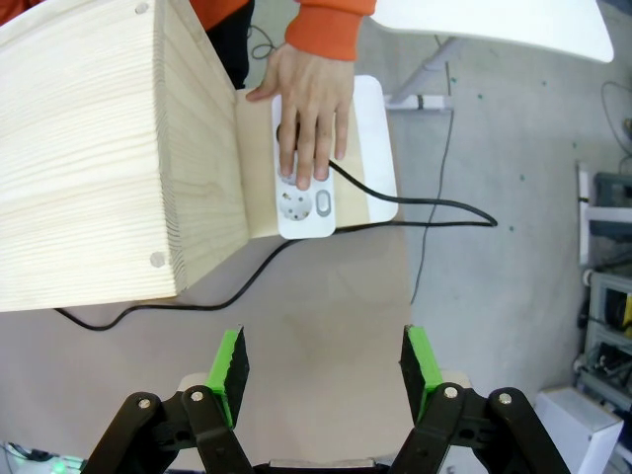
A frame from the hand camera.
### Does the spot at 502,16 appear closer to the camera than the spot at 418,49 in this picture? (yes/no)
Yes

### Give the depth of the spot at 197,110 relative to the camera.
~24 cm

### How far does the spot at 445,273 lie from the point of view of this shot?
~148 cm

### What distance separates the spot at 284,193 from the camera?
~41 cm

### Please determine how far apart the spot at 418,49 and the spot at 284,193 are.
~136 cm

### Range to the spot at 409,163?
~144 cm

